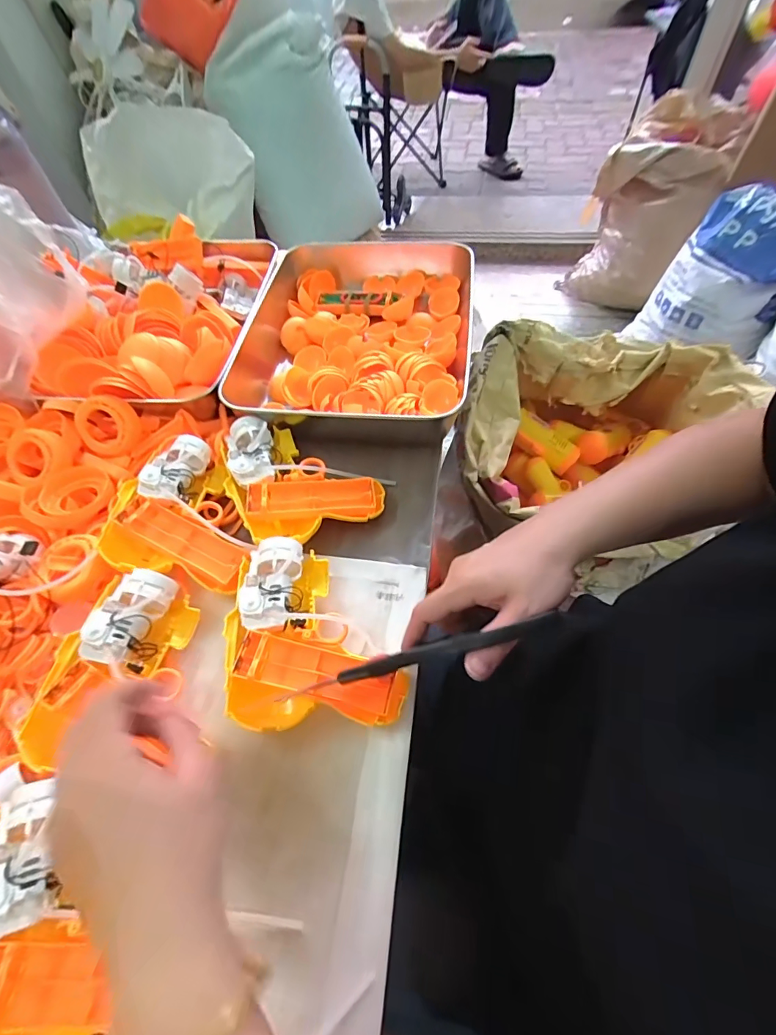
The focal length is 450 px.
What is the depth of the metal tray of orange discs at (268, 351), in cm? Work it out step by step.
Opposite edges: (232, 349), (472, 334)
Real size parallel to the image plane: about 27.7 cm
Size in pixels = sqrt((472 - 232)^2 + (349 - 334)^2) = 240 px
Distance from the camera = focal length * real size / size in pixels = 450 * 27.7 / 240 = 51.9 cm
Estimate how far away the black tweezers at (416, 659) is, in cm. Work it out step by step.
Opposite edges: (280, 697), (539, 626)
Real size parallel to the image plane: about 16.8 cm
Size in pixels = sqrt((539 - 280)^2 + (697 - 626)^2) = 269 px
Distance from the camera = focal length * real size / size in pixels = 450 * 16.8 / 269 = 28.1 cm
